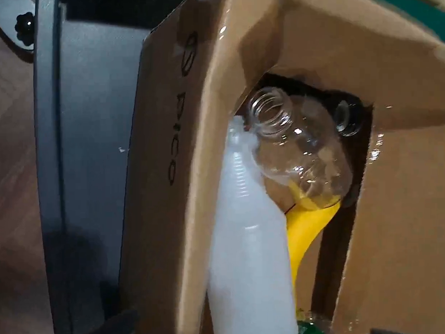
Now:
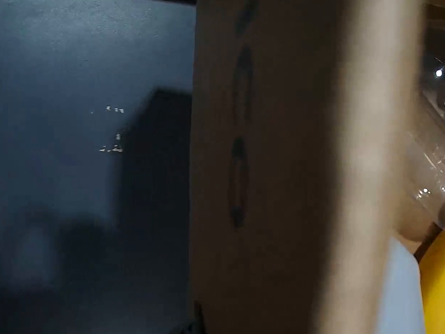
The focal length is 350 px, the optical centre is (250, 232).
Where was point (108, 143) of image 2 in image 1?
hidden
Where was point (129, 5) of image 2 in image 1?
hidden
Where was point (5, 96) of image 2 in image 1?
[94, 139]
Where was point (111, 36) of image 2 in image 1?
hidden
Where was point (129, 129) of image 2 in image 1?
hidden
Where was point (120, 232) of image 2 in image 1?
hidden
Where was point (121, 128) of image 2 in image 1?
hidden
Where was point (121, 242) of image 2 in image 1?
hidden
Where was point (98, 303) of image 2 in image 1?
out of view
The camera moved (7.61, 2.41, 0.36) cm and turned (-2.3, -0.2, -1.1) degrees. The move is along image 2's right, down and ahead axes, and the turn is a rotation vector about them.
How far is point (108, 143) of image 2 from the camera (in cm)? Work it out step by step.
Match in image 1: hidden, so can't triangulate
Depth by eye ~ 29.3 cm
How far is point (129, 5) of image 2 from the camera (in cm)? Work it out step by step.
Match in image 1: hidden, so can't triangulate
Depth by eye ~ 26.0 cm
